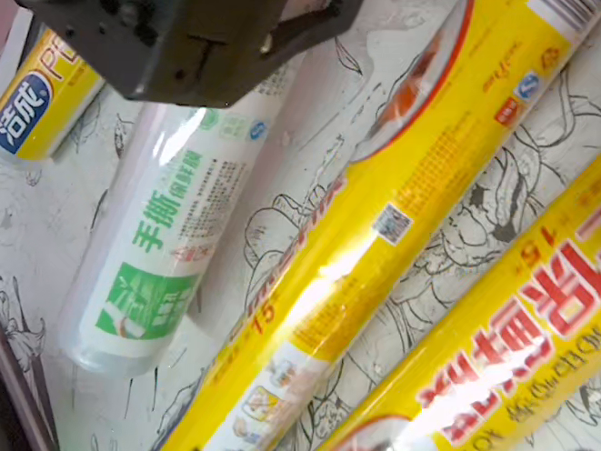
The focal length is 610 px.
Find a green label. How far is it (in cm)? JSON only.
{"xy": [148, 298], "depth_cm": 23.7}
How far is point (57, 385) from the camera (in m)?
0.350
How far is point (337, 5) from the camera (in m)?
0.203
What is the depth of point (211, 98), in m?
0.155
